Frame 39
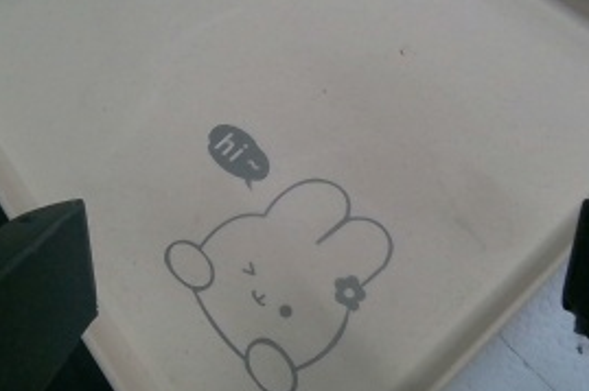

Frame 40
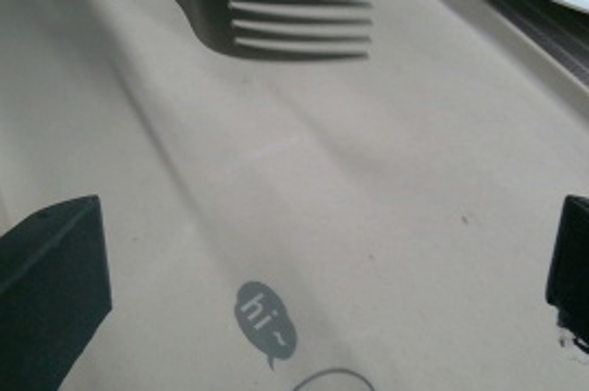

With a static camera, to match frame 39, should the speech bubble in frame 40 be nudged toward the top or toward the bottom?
toward the top

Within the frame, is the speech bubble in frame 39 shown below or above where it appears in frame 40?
above

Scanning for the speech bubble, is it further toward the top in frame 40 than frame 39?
no

